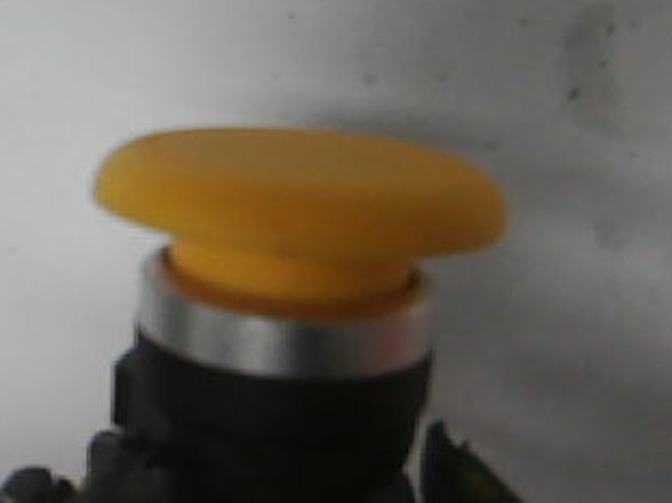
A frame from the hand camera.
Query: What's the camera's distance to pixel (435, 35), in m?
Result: About 0.147 m.
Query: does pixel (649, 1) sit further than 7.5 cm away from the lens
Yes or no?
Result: Yes.
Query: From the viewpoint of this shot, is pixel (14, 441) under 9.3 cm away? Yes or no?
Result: No.
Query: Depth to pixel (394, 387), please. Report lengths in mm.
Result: About 96 mm.
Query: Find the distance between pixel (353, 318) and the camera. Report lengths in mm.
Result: About 93 mm.
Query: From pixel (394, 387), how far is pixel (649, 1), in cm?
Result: About 7.4 cm.
